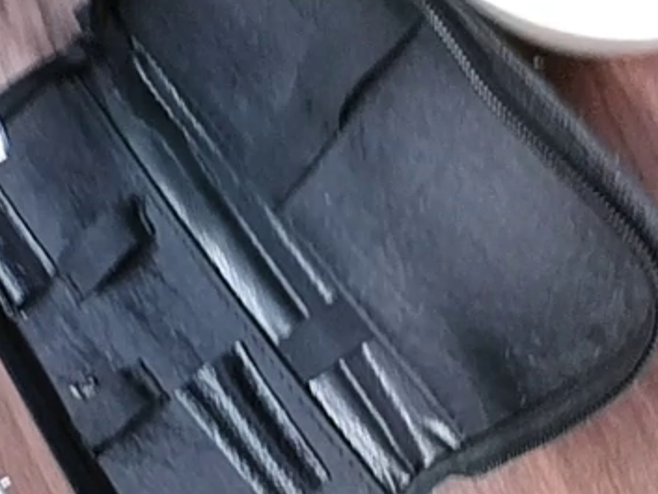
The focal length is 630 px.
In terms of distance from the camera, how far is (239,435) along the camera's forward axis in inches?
8.01

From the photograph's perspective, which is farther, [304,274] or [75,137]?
[75,137]

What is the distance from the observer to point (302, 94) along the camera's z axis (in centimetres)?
18.1

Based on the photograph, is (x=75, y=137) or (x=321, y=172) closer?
(x=321, y=172)

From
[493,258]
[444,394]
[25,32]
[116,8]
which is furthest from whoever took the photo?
[25,32]

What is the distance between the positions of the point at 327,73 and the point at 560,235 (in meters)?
0.077

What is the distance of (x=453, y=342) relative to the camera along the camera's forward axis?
0.176m

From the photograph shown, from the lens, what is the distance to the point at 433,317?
0.585 feet

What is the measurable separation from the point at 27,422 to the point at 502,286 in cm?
19.9

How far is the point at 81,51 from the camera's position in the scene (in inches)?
9.08

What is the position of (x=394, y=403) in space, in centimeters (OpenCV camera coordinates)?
(2.0, 4.8, 19.2)

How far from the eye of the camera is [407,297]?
0.182m

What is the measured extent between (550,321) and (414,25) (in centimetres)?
8.3

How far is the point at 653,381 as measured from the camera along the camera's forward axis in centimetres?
17.9

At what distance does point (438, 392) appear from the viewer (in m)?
0.184

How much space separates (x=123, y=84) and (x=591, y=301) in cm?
17.7

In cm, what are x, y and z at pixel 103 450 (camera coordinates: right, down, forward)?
(-8.4, 7.6, 21.7)

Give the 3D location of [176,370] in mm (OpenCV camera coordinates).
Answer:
(-53, 43, 213)

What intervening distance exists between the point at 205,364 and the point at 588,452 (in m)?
0.129

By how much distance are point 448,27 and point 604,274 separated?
0.071 meters

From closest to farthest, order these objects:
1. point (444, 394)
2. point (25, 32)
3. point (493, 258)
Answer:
point (493, 258)
point (444, 394)
point (25, 32)

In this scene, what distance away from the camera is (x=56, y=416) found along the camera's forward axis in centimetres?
22.2

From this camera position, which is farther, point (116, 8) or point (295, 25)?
point (116, 8)
